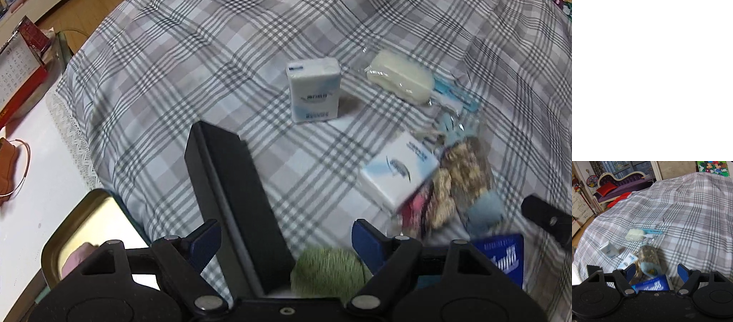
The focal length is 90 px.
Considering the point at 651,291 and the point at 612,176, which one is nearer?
the point at 651,291

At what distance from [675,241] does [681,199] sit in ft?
0.912

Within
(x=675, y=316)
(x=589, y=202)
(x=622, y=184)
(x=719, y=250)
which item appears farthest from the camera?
(x=589, y=202)

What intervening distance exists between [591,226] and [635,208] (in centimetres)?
40.6

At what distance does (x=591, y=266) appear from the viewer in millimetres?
312

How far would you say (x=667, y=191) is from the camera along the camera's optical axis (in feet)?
1.591

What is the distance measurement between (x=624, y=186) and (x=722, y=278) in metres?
1.873

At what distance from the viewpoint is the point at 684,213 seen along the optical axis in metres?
0.382

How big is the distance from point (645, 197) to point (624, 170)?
6.173ft

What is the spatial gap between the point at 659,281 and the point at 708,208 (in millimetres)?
413

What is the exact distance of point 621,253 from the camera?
0.362 m

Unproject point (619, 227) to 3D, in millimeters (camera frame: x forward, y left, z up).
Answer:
(469, 178, 77)

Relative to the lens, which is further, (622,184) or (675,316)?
(622,184)

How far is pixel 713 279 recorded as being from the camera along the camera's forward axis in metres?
0.064

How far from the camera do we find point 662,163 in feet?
1.959

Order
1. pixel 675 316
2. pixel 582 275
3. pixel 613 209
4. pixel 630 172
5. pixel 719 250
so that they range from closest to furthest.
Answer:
pixel 675 316
pixel 719 250
pixel 582 275
pixel 613 209
pixel 630 172

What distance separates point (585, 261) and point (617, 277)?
1.639 feet

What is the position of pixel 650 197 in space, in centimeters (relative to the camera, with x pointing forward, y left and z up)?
(55.1, 1.7, 28.2)

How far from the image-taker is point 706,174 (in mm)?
407

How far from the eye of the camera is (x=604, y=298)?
45 mm

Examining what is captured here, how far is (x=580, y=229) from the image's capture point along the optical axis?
202.1 centimetres

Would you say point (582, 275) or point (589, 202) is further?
point (589, 202)

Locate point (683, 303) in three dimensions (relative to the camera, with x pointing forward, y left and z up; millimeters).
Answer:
(44, -18, -37)
